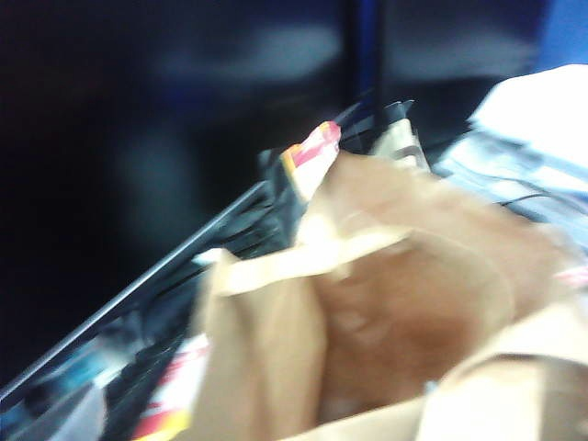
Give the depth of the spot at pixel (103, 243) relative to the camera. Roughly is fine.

About 36 cm

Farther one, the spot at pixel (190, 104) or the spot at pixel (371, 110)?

The spot at pixel (371, 110)

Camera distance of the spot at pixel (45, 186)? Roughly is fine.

About 30 cm

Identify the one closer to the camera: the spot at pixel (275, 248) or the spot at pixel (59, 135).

The spot at pixel (59, 135)

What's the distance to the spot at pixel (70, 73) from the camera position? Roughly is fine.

About 28 cm

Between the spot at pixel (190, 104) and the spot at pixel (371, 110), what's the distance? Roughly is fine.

About 34 cm

